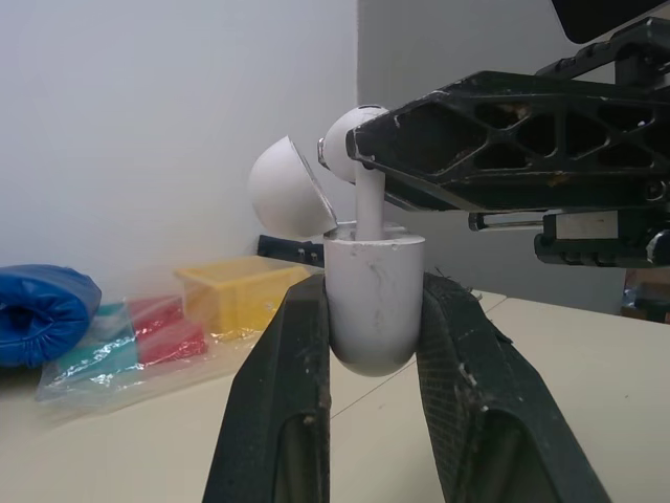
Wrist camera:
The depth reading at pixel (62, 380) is 38.9 centimeters.
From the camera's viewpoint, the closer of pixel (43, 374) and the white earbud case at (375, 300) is the white earbud case at (375, 300).
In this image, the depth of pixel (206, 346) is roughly 47.3 centimeters.
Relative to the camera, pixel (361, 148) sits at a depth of 7.7 centimeters.
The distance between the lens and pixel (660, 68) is 9.8 centimeters.
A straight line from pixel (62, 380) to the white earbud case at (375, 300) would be 42.9 centimeters long.
